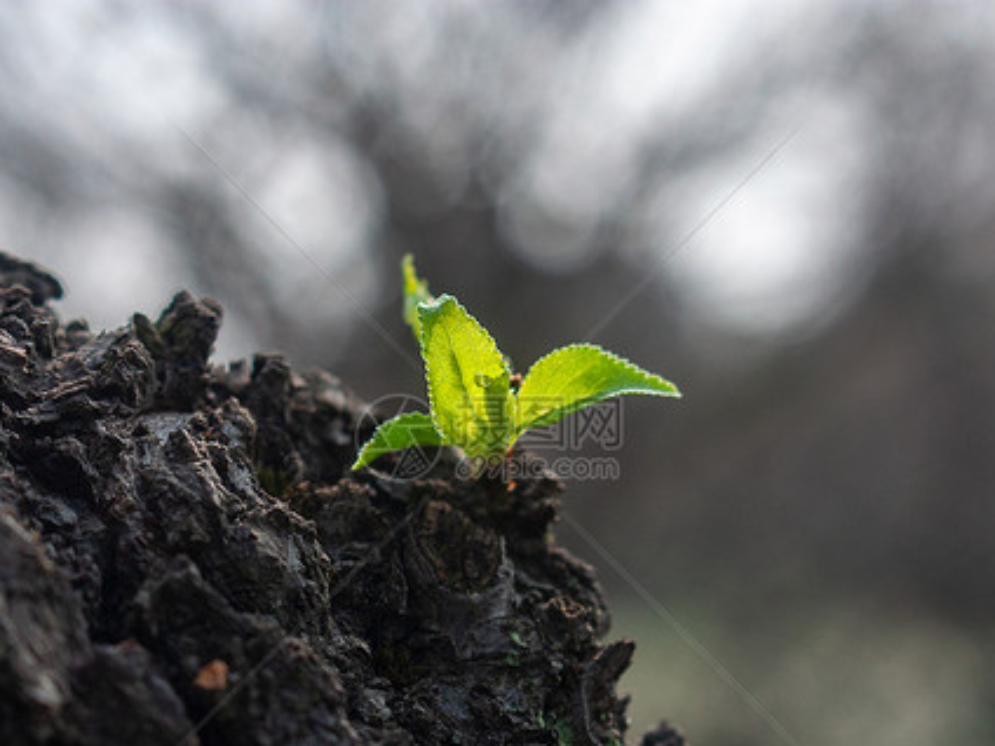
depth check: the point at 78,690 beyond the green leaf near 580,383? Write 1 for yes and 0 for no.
0
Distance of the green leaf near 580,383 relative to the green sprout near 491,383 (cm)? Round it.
1 centimeter or so.
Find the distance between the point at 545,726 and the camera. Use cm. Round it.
The point at 545,726 sits about 10 centimeters away.
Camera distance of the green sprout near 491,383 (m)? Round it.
Maybe 0.11 meters.
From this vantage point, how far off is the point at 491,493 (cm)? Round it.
It's 11 centimeters away.
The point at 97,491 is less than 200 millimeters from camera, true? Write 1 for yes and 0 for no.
1
